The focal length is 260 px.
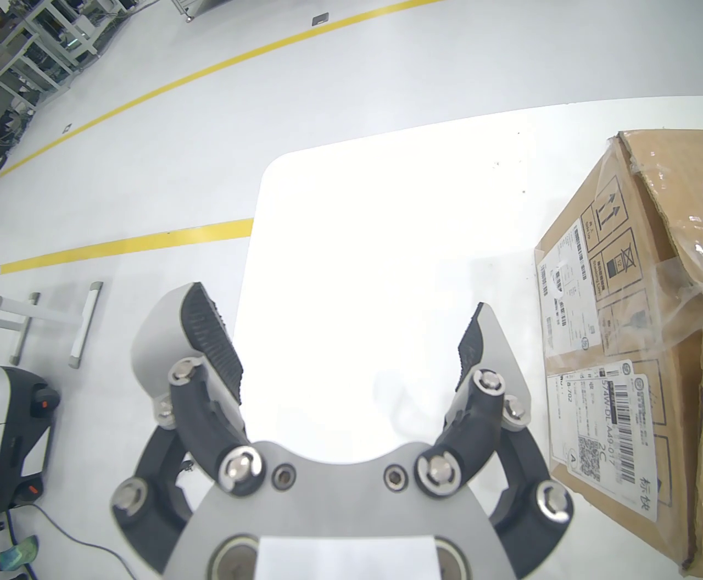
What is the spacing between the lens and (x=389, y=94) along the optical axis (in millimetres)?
1307

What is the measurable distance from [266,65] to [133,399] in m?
2.150

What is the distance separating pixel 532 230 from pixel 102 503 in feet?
5.678

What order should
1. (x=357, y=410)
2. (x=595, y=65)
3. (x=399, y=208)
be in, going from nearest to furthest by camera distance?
(x=357, y=410)
(x=399, y=208)
(x=595, y=65)

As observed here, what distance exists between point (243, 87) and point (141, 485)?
7.433 ft

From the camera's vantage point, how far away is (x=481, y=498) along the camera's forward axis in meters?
0.244

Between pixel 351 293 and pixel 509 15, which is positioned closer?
pixel 351 293

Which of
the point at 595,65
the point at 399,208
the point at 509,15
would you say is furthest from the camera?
the point at 509,15

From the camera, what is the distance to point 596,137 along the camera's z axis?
1.049ft

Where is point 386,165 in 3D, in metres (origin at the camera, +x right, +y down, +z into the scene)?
(0.069, -0.198, 0.403)

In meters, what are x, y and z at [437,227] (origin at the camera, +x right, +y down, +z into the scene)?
(0.128, -0.088, 0.349)

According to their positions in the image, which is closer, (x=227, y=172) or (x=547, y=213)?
(x=547, y=213)

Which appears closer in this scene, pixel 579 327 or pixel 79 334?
pixel 579 327

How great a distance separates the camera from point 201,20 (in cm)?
228.1

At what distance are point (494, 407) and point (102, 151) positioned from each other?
3.087 m

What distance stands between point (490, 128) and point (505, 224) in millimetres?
163

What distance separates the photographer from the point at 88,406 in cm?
120.4

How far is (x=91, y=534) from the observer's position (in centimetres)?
97.1

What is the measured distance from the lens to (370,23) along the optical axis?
5.032ft

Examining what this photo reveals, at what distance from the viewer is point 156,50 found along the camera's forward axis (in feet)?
7.812

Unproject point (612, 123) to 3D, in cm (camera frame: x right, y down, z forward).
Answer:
(36.8, -23.0, 31.8)

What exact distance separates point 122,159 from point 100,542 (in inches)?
92.67

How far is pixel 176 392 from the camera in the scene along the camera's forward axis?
0.249ft
